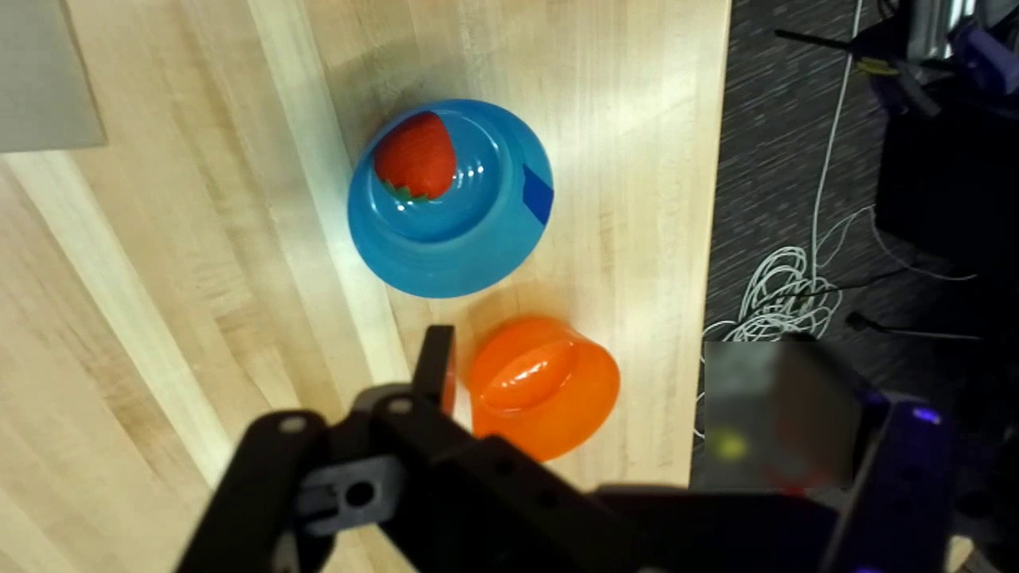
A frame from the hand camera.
I'm curious how wide the red strawberry is.
A. 18.7 cm B. 4.3 cm C. 9.0 cm
Answer: B
Checking: how far is the orange bowl at (543, 379) from my camera right now?
A. 48.2 cm B. 31.5 cm
Answer: A
